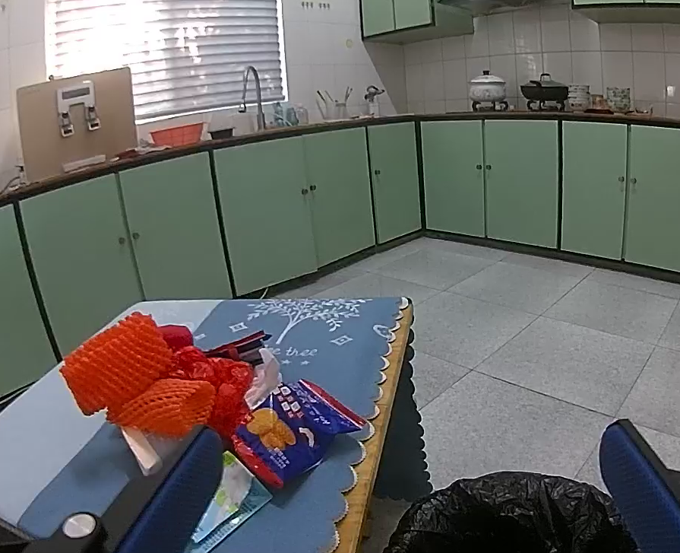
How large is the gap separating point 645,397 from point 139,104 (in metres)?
2.59

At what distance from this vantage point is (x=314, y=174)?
2359mm

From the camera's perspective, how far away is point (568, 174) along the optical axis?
2.14 metres

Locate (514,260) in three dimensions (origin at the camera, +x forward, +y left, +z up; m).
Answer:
(2.382, -0.933, 0.090)

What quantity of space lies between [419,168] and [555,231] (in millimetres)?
979

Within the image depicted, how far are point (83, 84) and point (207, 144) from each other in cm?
67.1

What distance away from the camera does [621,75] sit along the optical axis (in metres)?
2.17

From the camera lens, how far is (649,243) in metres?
1.90

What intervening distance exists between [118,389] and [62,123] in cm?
176.5

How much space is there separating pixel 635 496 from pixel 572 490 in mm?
588

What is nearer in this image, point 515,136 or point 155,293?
point 155,293

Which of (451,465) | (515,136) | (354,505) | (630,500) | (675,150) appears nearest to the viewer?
(630,500)

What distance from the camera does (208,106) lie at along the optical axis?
247.4 cm

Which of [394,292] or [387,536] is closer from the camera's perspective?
[387,536]

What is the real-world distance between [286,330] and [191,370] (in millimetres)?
219

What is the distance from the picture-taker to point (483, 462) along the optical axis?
1.05m

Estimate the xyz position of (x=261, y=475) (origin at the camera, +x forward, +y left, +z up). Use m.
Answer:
(0.400, 0.077, -0.181)

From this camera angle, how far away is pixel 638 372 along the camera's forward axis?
49.59 inches

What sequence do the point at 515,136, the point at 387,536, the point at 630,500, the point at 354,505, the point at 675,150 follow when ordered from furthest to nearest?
the point at 515,136 → the point at 675,150 → the point at 387,536 → the point at 354,505 → the point at 630,500

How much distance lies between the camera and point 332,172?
2.44 metres

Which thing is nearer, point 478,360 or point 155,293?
point 478,360

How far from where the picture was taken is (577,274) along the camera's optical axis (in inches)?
82.92

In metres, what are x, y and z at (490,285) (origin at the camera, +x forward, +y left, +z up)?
(2.095, -0.698, -0.041)
